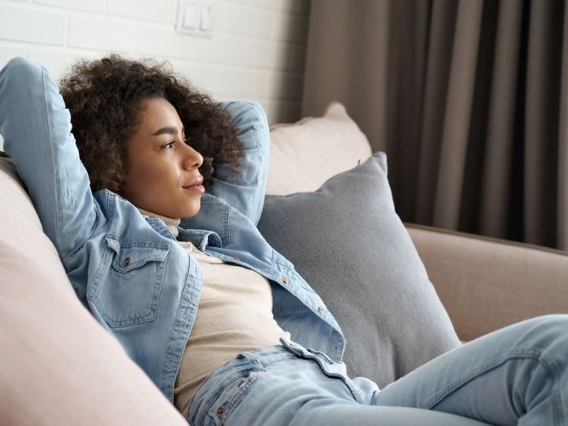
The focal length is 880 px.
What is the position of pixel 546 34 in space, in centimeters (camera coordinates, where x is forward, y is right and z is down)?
(250, 75, -51)

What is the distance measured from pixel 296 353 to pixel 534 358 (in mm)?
373

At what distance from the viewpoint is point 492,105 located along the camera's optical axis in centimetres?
260

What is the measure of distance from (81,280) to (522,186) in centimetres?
171

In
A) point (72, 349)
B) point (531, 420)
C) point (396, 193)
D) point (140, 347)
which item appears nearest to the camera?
point (72, 349)

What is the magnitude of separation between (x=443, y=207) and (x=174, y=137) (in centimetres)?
124

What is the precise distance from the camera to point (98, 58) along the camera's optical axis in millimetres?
2039

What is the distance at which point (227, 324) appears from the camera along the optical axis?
4.47 feet

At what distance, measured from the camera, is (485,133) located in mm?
2724

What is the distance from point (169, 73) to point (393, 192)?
129 centimetres

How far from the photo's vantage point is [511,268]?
2.12 metres

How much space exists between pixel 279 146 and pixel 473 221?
94 cm

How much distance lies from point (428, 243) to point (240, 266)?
77 cm

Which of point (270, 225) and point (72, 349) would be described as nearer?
point (72, 349)

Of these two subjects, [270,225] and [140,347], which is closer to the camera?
[140,347]

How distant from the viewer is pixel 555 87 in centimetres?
255

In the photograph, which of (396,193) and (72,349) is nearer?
(72,349)

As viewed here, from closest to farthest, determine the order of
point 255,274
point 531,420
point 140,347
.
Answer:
point 531,420 < point 140,347 < point 255,274

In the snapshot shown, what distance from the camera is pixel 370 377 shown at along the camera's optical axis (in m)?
1.67

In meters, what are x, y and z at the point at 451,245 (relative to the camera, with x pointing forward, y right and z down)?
(2.18, 0.42, 0.08)

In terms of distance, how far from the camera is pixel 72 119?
1593mm

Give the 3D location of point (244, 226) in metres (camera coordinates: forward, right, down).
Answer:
(1.65, -0.07, 0.02)

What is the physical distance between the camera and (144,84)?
165 cm
